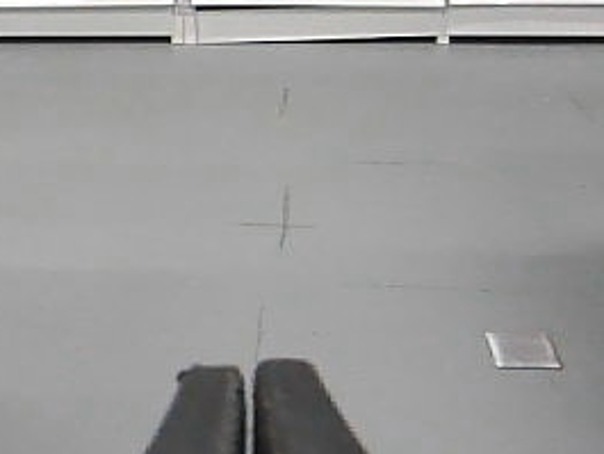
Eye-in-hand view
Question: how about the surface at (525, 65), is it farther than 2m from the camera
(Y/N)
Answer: Y

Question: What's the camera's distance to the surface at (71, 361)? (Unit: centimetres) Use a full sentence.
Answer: In this image, the depth of the surface at (71, 361) is roughly 198.8cm.

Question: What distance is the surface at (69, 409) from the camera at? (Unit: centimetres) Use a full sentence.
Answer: The surface at (69, 409) has a depth from the camera of 185.7cm.

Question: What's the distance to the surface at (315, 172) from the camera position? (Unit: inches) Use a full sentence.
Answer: The estimated depth of the surface at (315, 172) from the camera is 111.0in.

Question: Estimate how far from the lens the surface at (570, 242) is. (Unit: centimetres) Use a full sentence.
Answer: Relative to the camera, the surface at (570, 242) sits at a depth of 246.3cm.

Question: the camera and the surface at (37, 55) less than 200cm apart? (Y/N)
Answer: N

